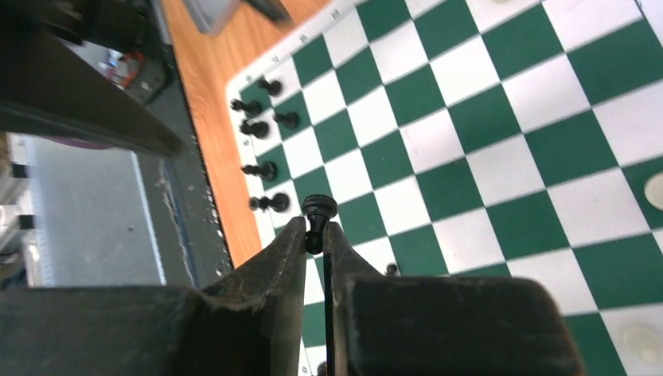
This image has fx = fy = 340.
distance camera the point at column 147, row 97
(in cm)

~44.0 cm

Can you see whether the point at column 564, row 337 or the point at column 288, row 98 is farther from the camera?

the point at column 288, row 98

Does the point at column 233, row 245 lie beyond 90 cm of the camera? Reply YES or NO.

NO

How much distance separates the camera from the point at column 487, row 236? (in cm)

~22.6 cm

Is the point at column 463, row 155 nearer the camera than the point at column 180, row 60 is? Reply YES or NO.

YES

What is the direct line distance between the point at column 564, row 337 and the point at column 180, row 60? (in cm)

~46.9 cm

